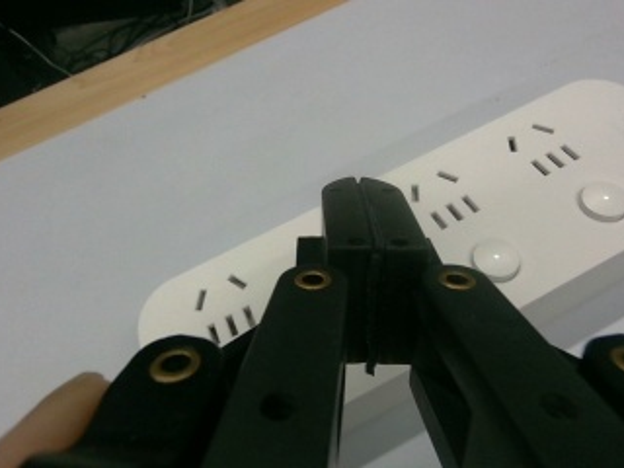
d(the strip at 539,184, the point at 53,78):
1.768 meters.
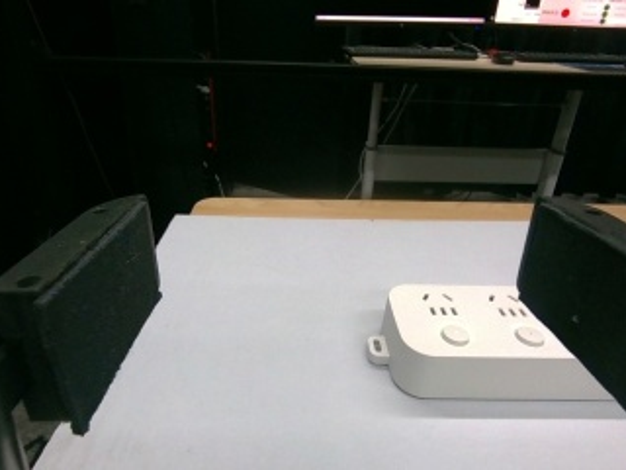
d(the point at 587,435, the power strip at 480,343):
0.067 meters.
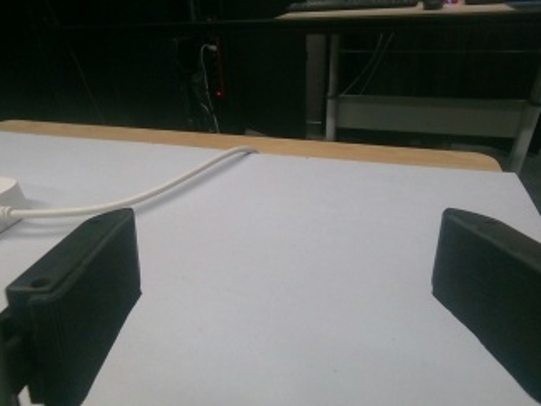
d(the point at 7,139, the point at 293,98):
1.772 meters.
